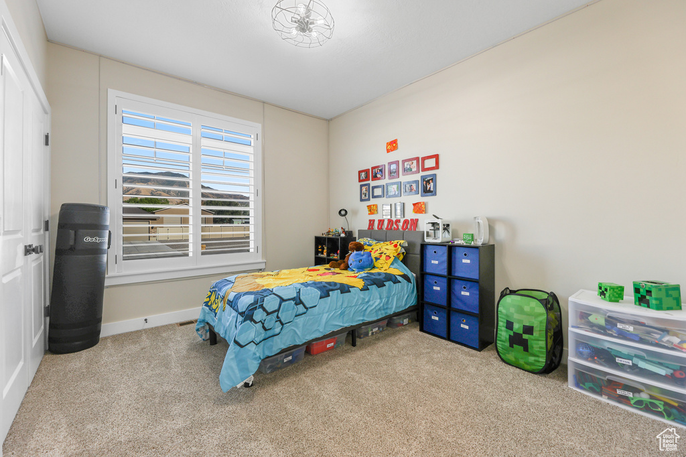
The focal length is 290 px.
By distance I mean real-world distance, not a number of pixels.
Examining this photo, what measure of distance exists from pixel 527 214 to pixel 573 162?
545mm

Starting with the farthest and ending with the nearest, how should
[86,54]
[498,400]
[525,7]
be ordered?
1. [86,54]
2. [525,7]
3. [498,400]

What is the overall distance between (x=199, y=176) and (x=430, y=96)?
2.95 m

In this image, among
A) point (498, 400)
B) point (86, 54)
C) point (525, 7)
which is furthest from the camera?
point (86, 54)

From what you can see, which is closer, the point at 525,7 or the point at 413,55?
the point at 525,7

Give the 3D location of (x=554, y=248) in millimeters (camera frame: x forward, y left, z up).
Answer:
(2553, -1841, -178)

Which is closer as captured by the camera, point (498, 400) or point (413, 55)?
point (498, 400)

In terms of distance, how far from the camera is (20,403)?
188 cm

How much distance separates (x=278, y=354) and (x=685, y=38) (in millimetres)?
3608

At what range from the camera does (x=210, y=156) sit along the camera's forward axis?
12.1 ft

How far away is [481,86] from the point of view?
3008 mm

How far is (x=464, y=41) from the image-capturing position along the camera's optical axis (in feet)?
9.30

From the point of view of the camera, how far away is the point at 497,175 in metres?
2.90

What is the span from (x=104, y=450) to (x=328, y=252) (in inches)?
124

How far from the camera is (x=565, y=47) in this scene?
8.11ft

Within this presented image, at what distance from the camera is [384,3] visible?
7.72ft

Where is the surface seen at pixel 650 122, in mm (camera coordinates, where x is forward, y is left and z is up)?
(2105, -2207, 763)

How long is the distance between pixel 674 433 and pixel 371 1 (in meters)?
3.42

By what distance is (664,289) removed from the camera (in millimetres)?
1799

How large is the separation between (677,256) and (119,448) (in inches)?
142

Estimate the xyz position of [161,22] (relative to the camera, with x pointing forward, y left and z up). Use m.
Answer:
(2.56, 1.58, 1.80)

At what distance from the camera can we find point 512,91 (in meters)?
2.79

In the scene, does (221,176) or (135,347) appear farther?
(221,176)
